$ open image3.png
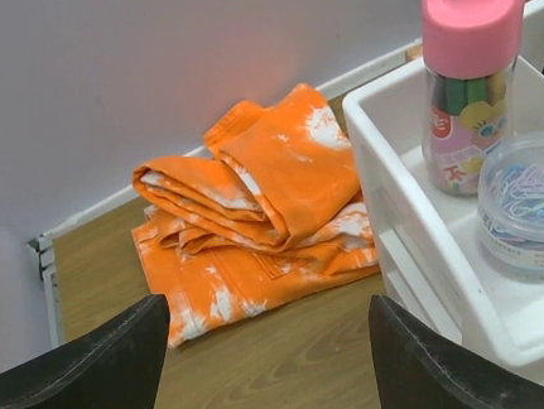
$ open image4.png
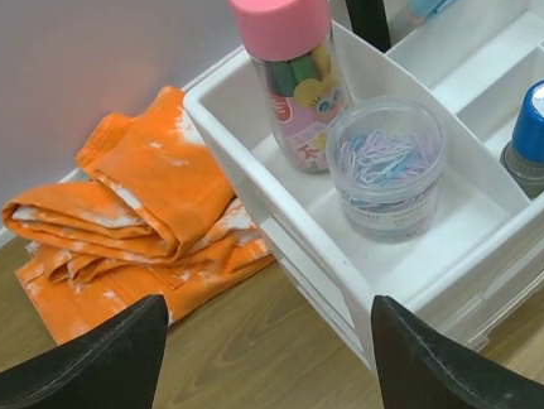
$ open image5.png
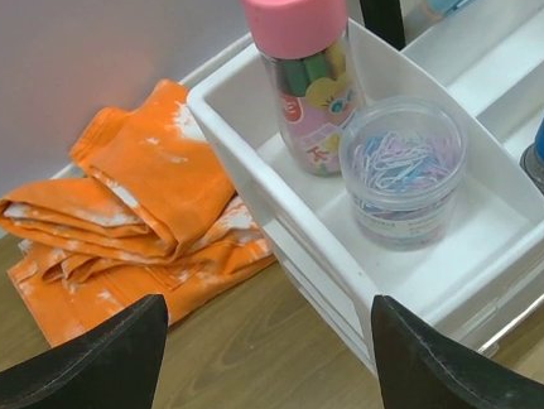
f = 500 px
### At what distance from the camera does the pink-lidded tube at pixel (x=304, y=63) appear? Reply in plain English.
The camera is 0.220 m from the pink-lidded tube at pixel (x=304, y=63).

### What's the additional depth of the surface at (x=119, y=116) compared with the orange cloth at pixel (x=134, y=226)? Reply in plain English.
About 0.139 m further away.

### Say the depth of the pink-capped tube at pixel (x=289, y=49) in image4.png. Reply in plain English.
0.226 m, roughly.

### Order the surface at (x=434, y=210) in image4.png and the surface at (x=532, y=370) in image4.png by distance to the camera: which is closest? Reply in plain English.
The surface at (x=434, y=210) in image4.png is in front.

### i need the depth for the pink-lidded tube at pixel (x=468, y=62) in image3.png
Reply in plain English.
0.218 m.

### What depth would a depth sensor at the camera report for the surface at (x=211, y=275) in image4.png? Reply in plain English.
Approximately 0.501 m.

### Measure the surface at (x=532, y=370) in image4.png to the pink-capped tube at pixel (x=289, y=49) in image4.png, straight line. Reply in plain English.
About 0.346 m.

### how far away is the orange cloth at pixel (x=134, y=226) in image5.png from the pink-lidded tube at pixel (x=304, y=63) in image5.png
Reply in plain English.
0.321 m or so.

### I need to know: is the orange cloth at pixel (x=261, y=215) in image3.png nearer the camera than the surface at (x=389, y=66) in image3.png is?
yes

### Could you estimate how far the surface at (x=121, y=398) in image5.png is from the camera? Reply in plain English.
Roughly 0.108 m.

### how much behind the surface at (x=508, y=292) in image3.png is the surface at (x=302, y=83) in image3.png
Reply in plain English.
About 0.407 m further away.

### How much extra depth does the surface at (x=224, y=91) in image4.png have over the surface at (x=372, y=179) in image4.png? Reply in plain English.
Roughly 0.043 m farther from the camera.

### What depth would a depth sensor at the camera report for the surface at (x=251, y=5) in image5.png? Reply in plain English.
Approximately 0.201 m.

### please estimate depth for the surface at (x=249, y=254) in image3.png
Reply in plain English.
The depth is 0.530 m.

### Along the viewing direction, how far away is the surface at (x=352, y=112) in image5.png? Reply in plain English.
0.256 m or so.

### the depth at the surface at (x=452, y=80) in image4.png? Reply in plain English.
The camera is 0.318 m from the surface at (x=452, y=80) in image4.png.

